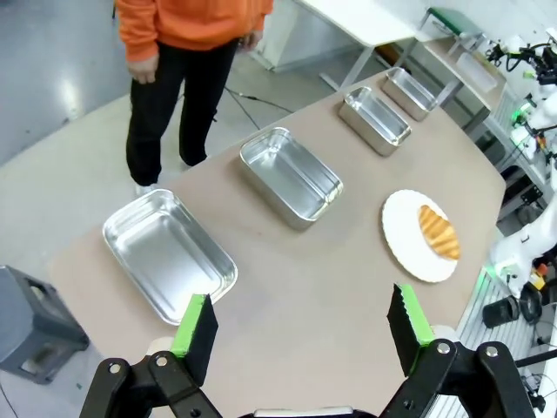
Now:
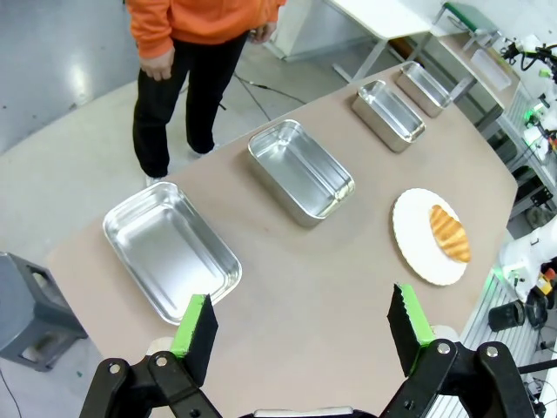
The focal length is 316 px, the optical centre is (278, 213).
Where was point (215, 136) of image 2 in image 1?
[207, 149]
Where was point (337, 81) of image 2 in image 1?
[324, 90]
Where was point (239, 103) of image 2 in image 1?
[230, 114]
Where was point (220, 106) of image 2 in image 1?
[213, 118]
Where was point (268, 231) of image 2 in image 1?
[261, 234]
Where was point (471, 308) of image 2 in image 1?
[464, 305]
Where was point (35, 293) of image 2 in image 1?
[33, 305]
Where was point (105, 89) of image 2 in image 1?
[96, 104]
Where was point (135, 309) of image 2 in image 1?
[135, 312]
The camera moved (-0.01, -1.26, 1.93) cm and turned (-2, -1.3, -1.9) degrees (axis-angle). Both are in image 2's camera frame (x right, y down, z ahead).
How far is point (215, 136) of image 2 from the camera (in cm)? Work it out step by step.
Match in image 1: (207, 149)
Lens distortion: small
Without the rotation = (207, 149) rotated by (2, 1.3, 1.9) degrees = (216, 136)
Shift in x = 216 - 215 = 1 px, too small to triangulate
Estimated depth ≈ 163.8 cm
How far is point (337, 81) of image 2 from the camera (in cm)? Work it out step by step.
Match in image 1: (324, 90)
Lens distortion: too large to triangulate
Estimated depth ≈ 215.4 cm
